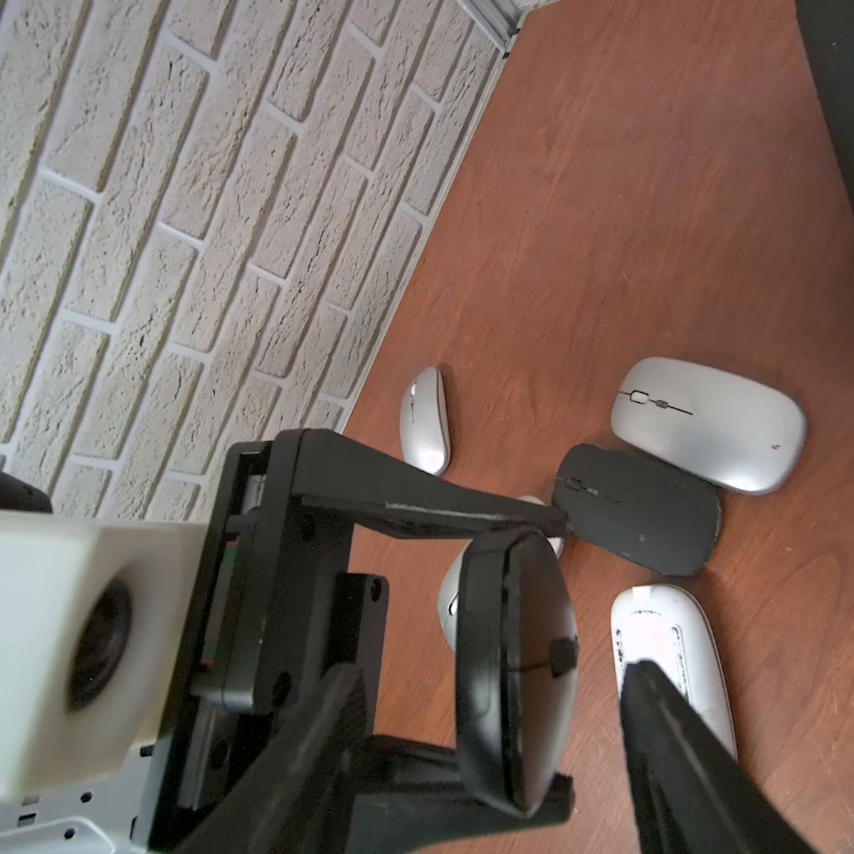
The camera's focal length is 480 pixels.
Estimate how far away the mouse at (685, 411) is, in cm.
27.0
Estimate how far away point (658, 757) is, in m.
0.08
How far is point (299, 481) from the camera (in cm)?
12.5
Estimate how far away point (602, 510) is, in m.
0.30
